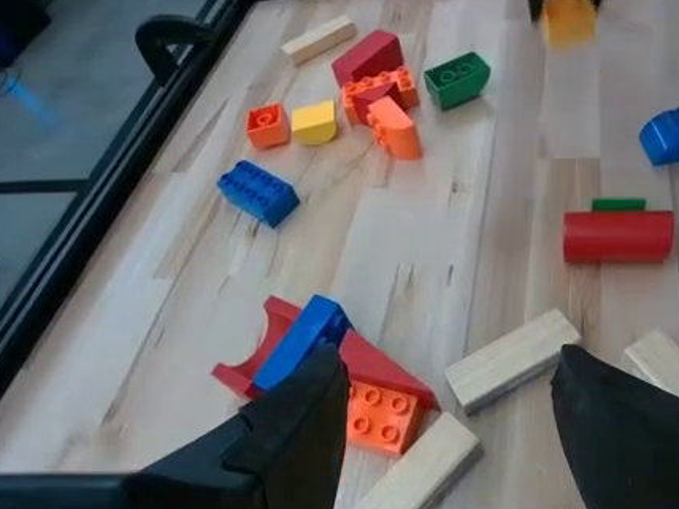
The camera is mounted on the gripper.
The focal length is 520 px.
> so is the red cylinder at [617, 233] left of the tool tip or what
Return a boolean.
false
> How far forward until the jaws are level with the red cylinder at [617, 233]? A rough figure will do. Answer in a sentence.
In the gripper's forward direction, the gap from the tips to the red cylinder at [617, 233] measures 8 inches.
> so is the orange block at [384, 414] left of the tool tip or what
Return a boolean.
true
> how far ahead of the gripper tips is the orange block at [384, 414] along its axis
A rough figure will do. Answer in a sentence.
In the gripper's forward direction, the gap from the tips to the orange block at [384, 414] measures 5 inches.
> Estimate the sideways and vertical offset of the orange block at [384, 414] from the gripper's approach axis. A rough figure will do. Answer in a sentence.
Aligning the claw with the orange block at [384, 414] in the gripper's frame takes 1 inch to the left and 4 inches down.
